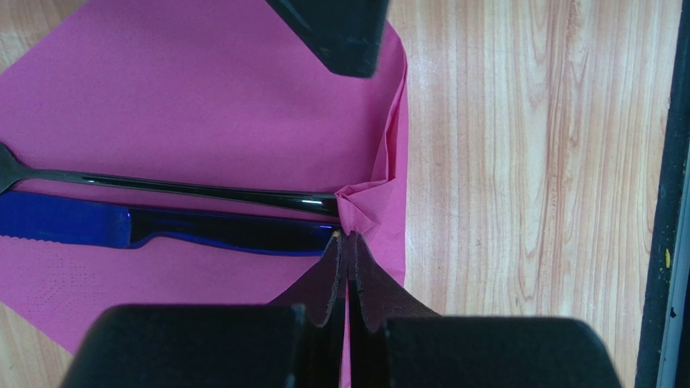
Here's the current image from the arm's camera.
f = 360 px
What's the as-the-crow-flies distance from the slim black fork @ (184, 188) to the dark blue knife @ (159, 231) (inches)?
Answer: 0.8
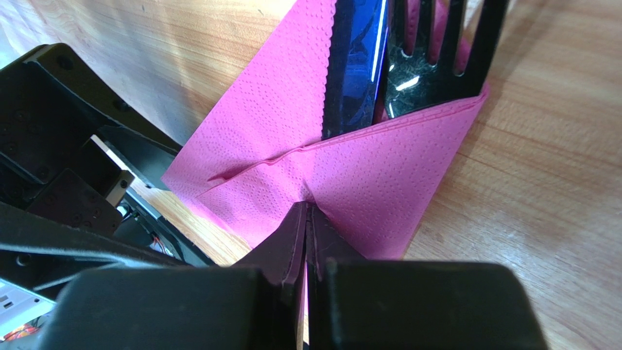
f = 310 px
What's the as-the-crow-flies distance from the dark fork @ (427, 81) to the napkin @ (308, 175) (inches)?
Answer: 2.3
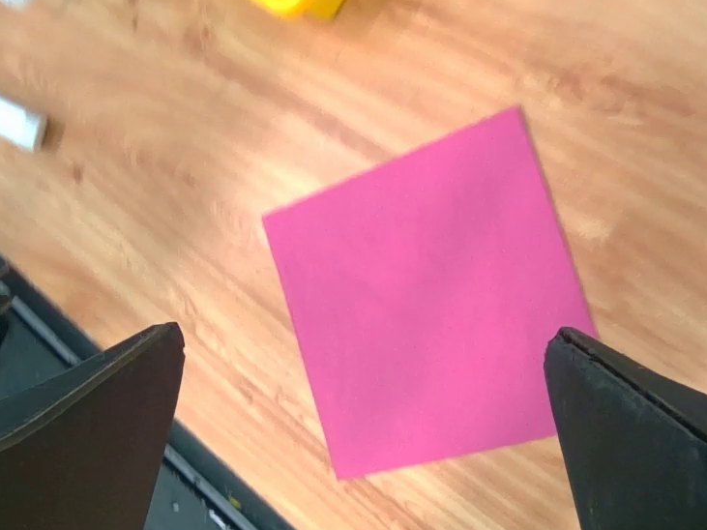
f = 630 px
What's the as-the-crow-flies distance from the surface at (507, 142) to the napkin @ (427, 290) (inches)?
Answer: 4.3
